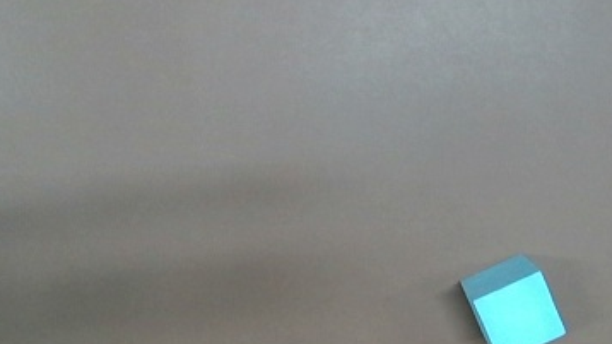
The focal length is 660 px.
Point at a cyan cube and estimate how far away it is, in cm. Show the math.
Location: (508, 295)
Opposite edges: (480, 322), (550, 290)
Span in the image = sqrt((550 - 480)**2 + (322 - 290)**2) = 77 px
Actual span ~ 6.3 cm
Distance = focal length * actual span / span in the image = 660 * 6.3 / 77 = 54.0 cm
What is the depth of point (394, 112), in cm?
58.3
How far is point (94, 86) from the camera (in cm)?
57.4
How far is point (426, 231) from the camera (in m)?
0.593
